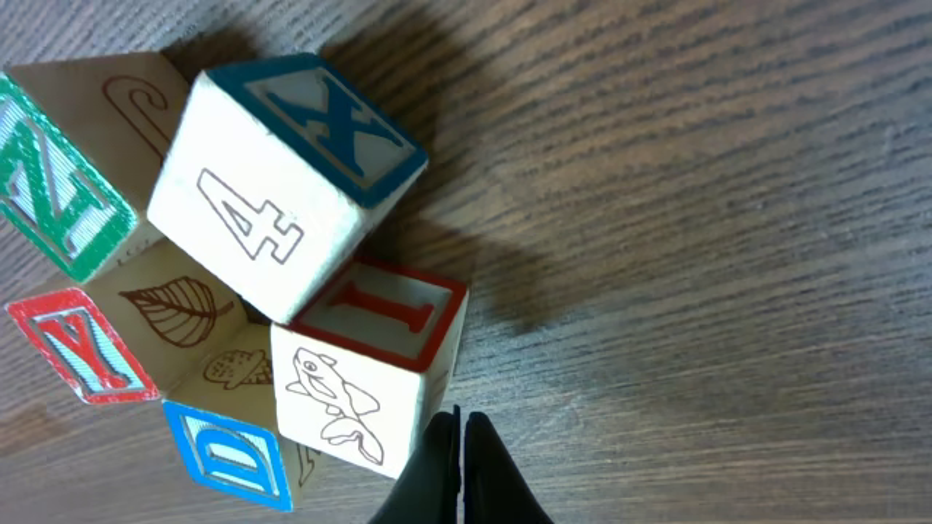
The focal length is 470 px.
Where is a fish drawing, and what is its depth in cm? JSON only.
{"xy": [322, 384], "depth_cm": 8.6}
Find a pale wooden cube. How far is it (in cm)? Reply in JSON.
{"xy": [293, 165], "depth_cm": 6.6}
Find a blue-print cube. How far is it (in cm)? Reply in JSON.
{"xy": [243, 460], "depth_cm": 10.7}
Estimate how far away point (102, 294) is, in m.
0.10
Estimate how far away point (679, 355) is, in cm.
9.8
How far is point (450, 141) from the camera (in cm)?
8.9
